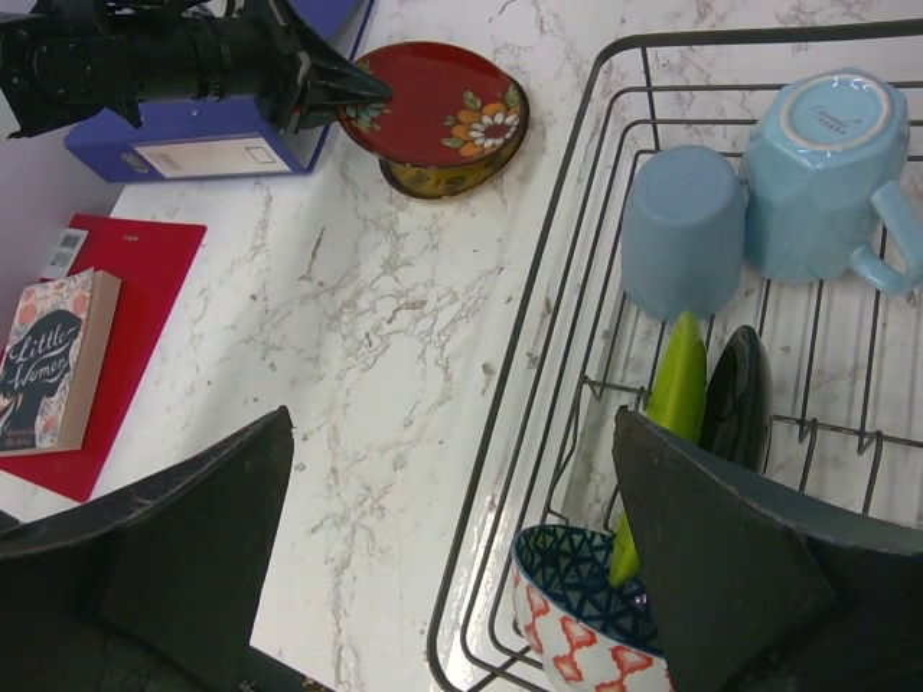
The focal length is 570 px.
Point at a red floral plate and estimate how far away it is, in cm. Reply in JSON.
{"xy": [456, 114], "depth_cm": 50.7}
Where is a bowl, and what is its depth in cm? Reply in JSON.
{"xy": [592, 630], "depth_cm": 23.8}
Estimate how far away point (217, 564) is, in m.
0.102
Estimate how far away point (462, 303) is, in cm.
47.6
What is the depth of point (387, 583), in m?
0.415
